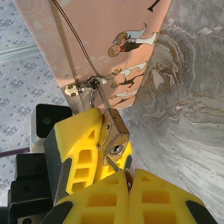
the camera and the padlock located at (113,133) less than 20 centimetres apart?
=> yes
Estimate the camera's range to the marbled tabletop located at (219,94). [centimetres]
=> about 9.4 centimetres
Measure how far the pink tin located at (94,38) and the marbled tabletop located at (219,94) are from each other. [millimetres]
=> about 82 millimetres
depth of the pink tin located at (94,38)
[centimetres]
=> about 11.6 centimetres
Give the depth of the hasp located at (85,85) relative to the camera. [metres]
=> about 0.163 metres
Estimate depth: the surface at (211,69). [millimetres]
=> about 95 millimetres
